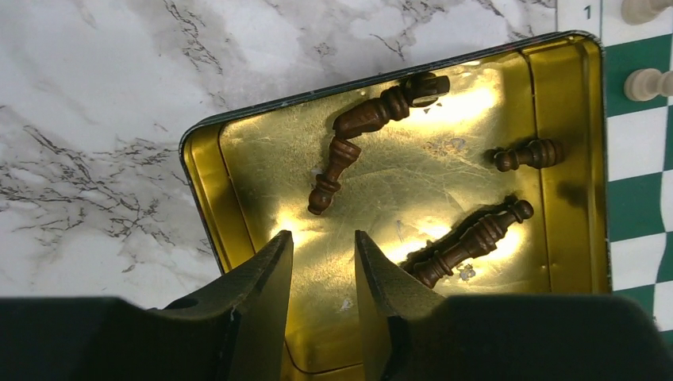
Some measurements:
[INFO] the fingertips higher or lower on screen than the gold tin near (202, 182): lower
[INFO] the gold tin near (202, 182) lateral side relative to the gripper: left
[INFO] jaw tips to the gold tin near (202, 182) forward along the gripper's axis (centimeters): 2.0
